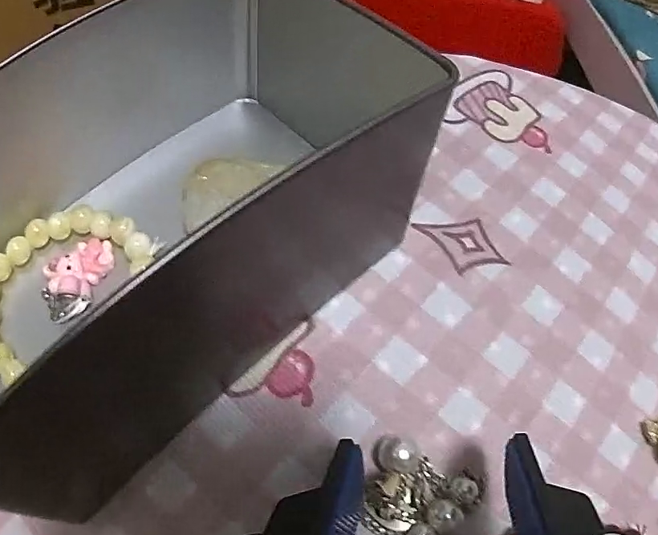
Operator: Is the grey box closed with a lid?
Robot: No, it is open.
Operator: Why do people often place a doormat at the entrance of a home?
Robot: A doormat allows people to wipe dirt and moisture from their shoes before entering.
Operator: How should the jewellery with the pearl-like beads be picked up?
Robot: It should be gripped gently so that the beads and metal parts are not damaged.
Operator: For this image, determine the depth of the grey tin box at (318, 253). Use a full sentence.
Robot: From the lens, the grey tin box at (318, 253) is about 123 millimeters away.
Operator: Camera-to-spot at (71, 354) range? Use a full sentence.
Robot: From where the picture was taken, the spot at (71, 354) is about 74 millimeters away.
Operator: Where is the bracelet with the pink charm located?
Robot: Inside the grey metal box.
